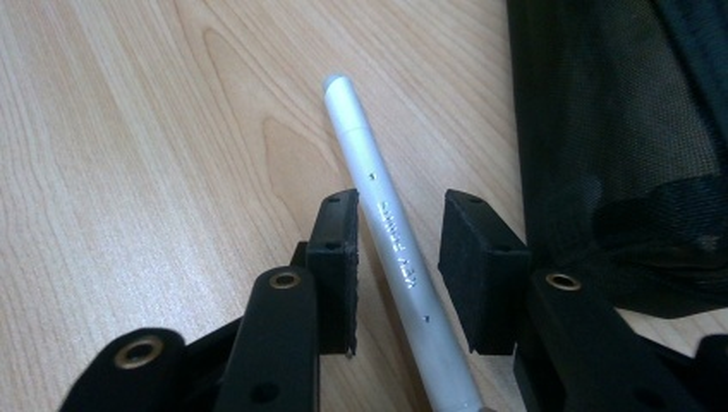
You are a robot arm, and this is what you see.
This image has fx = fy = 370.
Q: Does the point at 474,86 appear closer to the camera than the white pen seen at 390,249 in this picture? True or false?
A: false
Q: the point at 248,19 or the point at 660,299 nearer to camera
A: It's the point at 660,299.
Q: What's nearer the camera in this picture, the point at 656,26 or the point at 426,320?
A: It looks like the point at 656,26 is nearer.
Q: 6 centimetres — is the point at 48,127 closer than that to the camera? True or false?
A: false
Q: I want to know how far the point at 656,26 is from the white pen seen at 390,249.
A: Somewhere around 8.3 centimetres.
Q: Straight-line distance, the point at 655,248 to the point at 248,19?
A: Around 17.4 centimetres.
